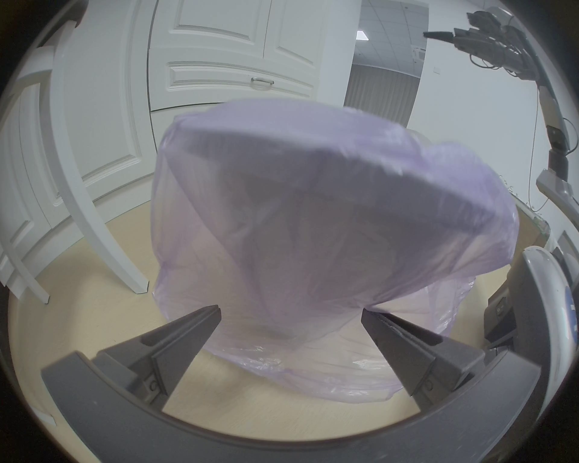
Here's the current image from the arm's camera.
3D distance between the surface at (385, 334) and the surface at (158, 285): 0.313 meters
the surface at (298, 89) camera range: 0.582 meters
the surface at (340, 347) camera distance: 0.193 meters
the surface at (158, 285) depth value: 0.211 meters
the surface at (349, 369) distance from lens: 0.169 meters
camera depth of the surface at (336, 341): 0.200 meters
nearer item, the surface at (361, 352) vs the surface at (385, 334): the surface at (385, 334)
